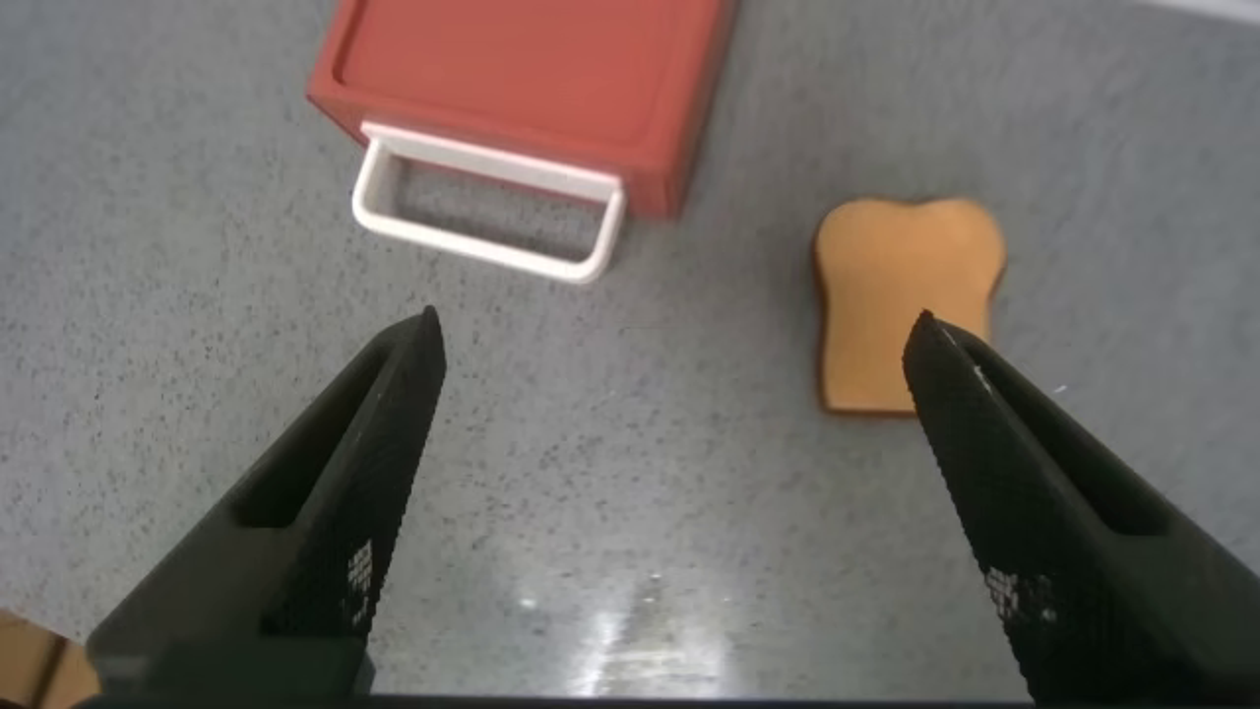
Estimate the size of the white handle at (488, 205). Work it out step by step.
Physical size: about 14.9 cm
Edge pixels: (359, 177), (617, 234)
Size in the image = sqrt((617 - 359)^2 + (234 - 177)^2) = 264 px
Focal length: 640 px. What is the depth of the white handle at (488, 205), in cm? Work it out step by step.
Distance = focal length * physical size / size in the image = 640 * 14.9 / 264 = 36.1 cm
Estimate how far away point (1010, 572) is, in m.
0.09
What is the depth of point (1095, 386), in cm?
33.5
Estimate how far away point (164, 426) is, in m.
0.40
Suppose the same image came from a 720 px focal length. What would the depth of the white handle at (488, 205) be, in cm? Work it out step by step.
Distance = focal length * physical size / size in the image = 720 * 14.9 / 264 = 40.6 cm
